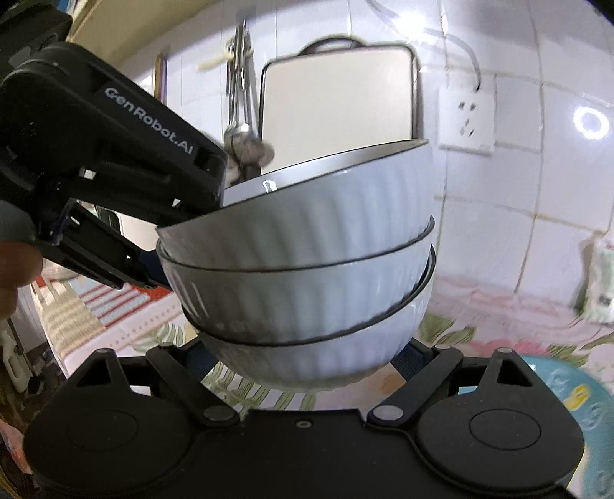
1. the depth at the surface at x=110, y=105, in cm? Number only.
5.7
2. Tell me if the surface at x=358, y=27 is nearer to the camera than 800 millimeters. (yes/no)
Yes.
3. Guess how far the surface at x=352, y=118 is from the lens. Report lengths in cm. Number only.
39.6
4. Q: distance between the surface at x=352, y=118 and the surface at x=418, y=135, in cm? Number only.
10.5
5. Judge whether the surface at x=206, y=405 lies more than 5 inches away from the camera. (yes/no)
No.
